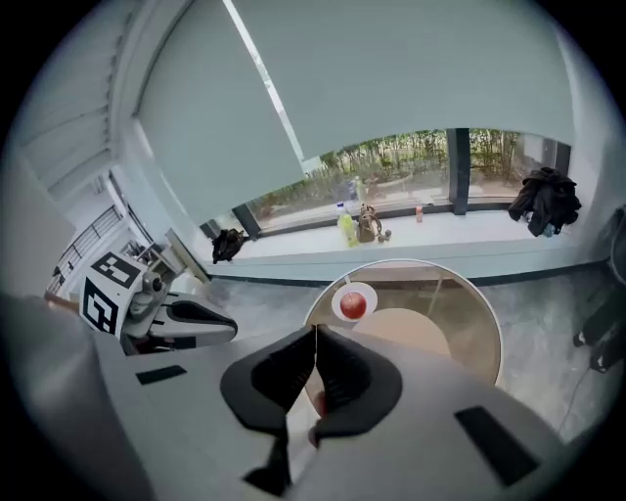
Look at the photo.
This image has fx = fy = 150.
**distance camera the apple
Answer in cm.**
roughly 41.9 centimeters

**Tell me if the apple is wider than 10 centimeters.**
no

